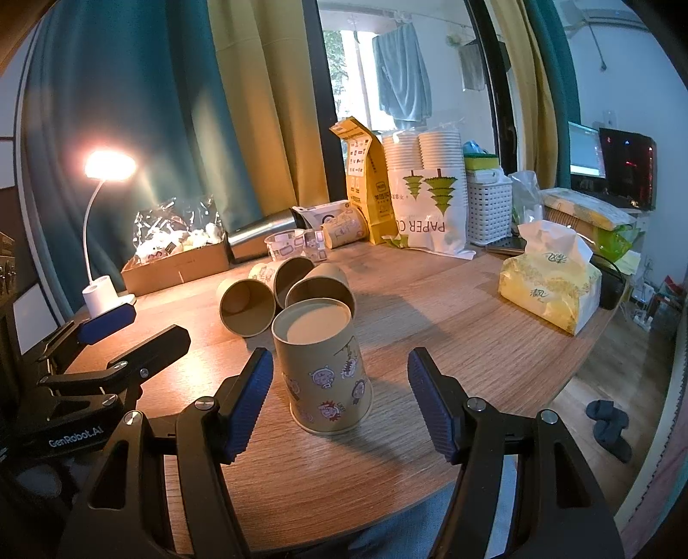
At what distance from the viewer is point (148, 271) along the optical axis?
0.451 meters

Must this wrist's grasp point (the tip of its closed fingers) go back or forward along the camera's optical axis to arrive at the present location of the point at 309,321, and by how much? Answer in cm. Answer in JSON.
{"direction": "forward", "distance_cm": 4.3}

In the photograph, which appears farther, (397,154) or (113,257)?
(113,257)

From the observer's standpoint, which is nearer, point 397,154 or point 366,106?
point 397,154

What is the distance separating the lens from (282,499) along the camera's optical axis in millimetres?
127

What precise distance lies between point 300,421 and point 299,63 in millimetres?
637

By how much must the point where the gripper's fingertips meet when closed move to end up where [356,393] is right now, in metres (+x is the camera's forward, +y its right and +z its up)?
(0.042, 0.010, -0.040)

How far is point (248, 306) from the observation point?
1.111ft

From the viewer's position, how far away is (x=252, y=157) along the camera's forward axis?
0.498 meters

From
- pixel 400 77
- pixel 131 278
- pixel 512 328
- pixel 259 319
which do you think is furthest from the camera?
pixel 400 77

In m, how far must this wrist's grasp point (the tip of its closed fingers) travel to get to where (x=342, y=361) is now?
0.032

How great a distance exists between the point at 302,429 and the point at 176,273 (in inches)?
17.87

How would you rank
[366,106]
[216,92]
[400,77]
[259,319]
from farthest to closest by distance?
[366,106], [400,77], [216,92], [259,319]

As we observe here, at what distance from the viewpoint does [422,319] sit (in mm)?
284

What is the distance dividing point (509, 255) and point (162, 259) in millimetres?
654

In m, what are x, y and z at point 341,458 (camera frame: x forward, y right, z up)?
(0.154, 0.001, -0.122)

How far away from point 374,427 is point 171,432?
150 millimetres

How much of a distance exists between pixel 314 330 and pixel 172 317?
332 mm

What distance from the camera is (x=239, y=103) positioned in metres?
0.422

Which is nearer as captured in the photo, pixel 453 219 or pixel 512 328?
pixel 512 328

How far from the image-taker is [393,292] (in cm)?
35.0

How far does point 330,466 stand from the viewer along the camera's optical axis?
0.149 metres

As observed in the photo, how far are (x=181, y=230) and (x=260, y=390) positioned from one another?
0.536m

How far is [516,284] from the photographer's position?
25.8cm

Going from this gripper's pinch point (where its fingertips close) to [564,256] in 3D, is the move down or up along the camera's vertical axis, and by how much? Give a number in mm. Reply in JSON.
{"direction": "up", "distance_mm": 66}

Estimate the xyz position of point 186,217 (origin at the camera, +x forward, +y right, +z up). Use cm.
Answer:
(51.4, -34.8, 14.7)

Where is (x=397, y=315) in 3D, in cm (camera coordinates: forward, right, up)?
(30.0, 6.6, -3.9)
